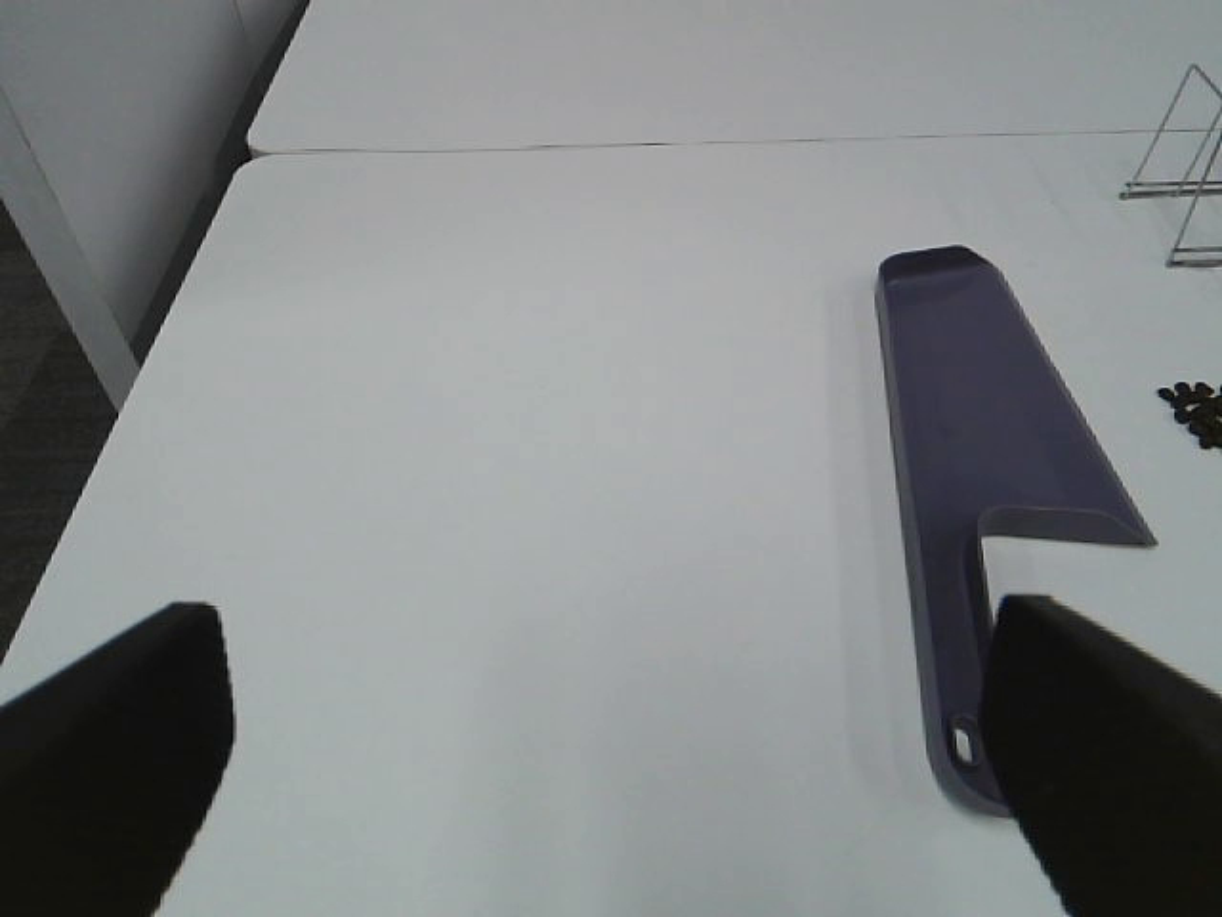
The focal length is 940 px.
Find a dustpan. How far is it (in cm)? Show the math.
Position in the image: (982, 404)
Opposite edges: (904, 540), (1139, 512)
Span in pixels = √((1139 − 904)² + (540 − 512)²) = 237 px
Physical span ≈ 11.2 cm
Distance from the camera = focal length × physical span / span in pixels = 940 × 11.2 / 237 = 44.4 cm
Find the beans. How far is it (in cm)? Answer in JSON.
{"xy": [1196, 411], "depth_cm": 48.7}
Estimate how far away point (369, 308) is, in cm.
55.3
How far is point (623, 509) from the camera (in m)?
0.454
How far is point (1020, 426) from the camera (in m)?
0.481
